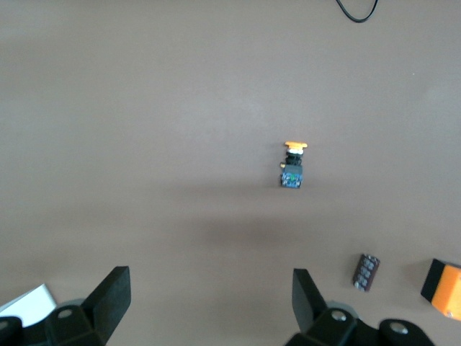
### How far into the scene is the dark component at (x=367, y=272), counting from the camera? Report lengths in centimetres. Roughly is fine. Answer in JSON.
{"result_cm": 50}

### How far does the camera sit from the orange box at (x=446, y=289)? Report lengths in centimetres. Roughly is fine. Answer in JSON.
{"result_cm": 48}

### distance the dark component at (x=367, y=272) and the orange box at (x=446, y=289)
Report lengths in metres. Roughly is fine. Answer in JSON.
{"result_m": 0.13}

